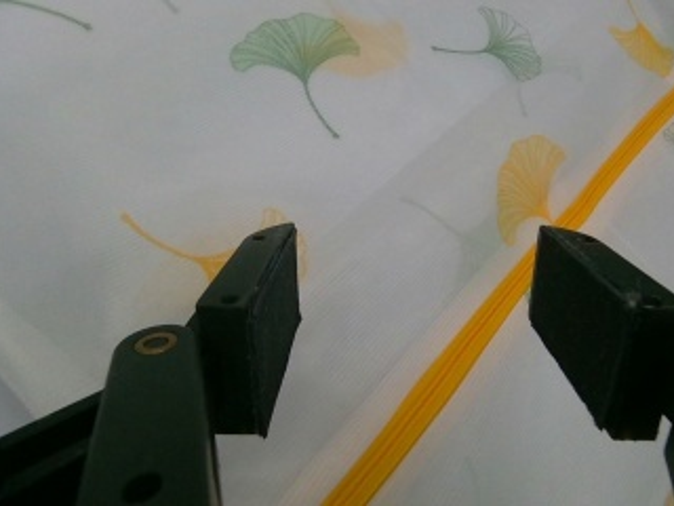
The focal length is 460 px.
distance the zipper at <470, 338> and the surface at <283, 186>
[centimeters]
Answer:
9.2 cm
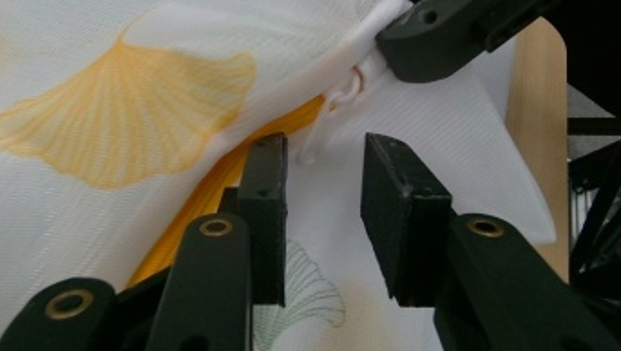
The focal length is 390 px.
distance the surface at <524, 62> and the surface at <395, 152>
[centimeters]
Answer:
24.1 cm
